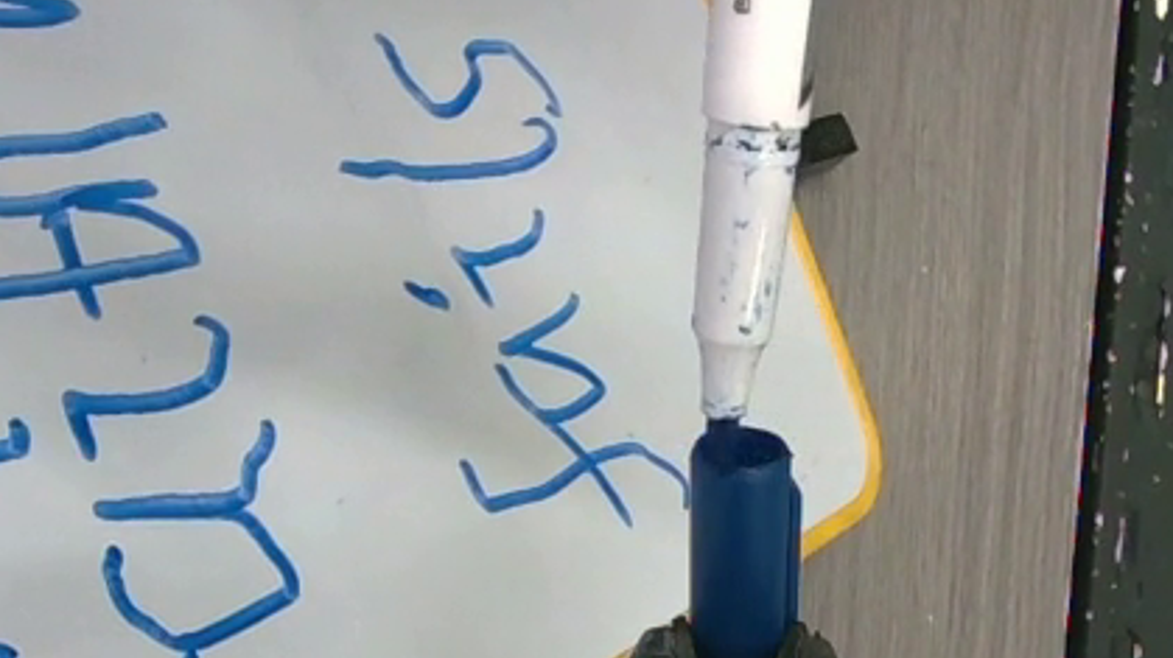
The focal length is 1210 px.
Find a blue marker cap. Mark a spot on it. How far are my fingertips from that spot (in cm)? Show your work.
Where the fingertips would meet: at (726, 657), depth ≈ 14.9 cm
Blue marker cap: at (743, 567), depth ≈ 13.2 cm
Ahead = object depth - fingertip depth = 13.2 - 14.9 = -1.7 cm
Right of the fingertips ≈ 0.2 cm
Down from the fingertips ≈ -1.2 cm
Distance = √(ahead² + right² + down²) = √((-1.7)² + 0.2² + (-1.2)²) = 2.1 cm
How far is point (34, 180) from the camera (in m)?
0.20
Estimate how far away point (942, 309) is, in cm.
39.7
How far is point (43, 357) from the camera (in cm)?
19.3
